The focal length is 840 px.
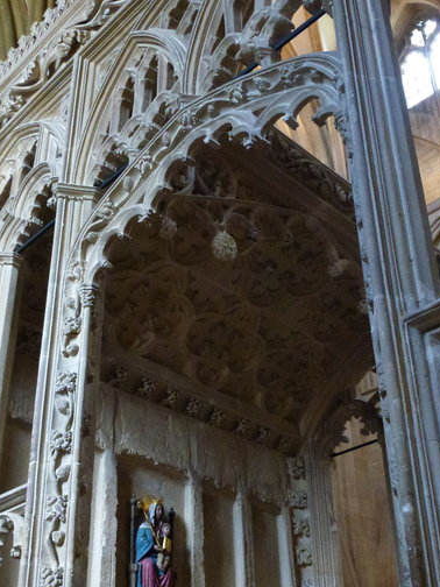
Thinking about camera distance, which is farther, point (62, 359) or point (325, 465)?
point (325, 465)

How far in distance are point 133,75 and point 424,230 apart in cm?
368

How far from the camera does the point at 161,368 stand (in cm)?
831

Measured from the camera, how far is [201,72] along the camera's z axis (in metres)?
6.03

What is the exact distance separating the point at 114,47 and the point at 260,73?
230 centimetres

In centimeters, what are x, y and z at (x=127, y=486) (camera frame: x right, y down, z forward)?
(-85, 178, 767)

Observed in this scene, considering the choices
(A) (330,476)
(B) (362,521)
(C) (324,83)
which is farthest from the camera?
(B) (362,521)

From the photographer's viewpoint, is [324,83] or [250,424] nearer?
[324,83]

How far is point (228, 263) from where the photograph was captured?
8.21 meters

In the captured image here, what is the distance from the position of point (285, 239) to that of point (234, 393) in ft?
6.10

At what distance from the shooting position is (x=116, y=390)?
26.2 feet

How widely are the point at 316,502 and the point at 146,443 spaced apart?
2294mm

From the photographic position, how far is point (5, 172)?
26.1ft

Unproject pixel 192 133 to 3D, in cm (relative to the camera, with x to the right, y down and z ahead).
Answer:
(-19, -109, 582)

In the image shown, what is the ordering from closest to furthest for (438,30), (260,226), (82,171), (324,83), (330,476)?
(324,83) < (82,171) < (260,226) < (330,476) < (438,30)

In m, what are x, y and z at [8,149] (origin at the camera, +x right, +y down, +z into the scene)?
(-2.04, -1.39, 8.10)

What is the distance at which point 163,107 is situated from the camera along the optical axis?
6159 millimetres

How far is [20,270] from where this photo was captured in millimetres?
7427

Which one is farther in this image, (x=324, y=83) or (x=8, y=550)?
(x=8, y=550)

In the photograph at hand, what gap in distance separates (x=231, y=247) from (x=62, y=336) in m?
2.18

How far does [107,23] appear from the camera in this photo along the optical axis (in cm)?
737

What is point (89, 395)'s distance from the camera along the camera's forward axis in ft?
18.9

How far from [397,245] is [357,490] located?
11211mm
